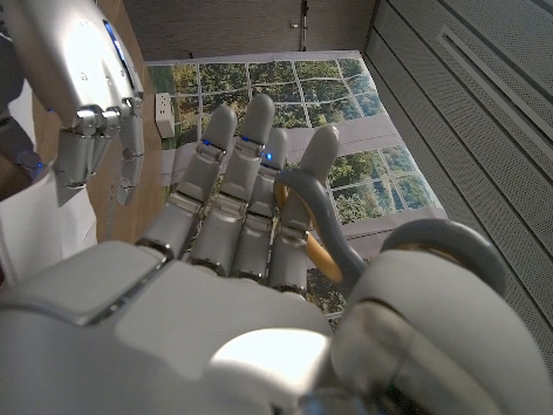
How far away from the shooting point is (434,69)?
1.62m

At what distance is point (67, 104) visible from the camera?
0.676ft

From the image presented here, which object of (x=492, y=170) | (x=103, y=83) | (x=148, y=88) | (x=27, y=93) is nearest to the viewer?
(x=103, y=83)

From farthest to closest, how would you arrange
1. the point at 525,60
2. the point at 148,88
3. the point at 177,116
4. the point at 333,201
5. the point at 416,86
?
1. the point at 416,86
2. the point at 525,60
3. the point at 177,116
4. the point at 148,88
5. the point at 333,201

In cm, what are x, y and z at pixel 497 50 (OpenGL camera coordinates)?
(107.7, 70.1, -125.2)

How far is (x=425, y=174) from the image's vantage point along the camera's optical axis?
177.0cm

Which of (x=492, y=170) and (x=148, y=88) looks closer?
(x=148, y=88)

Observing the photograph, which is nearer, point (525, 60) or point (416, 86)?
point (525, 60)

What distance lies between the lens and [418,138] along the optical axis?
5.912 feet

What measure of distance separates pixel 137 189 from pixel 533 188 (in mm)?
1588

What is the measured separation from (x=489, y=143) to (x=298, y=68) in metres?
1.07

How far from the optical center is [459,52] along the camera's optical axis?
56.75 inches

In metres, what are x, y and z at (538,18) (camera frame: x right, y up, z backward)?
(1.109, 0.737, -1.086)

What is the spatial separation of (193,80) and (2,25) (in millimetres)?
954

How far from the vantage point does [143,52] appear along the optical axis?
6.133 feet

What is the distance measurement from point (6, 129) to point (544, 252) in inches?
67.71

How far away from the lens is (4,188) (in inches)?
10.33

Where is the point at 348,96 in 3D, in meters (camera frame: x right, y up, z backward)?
(0.284, 0.398, -1.023)

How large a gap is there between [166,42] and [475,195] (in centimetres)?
215.5

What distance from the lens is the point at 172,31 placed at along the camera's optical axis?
1.82 metres

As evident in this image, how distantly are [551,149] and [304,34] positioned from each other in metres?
1.66

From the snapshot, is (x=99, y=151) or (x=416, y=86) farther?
(x=416, y=86)

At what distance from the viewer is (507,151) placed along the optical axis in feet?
4.08
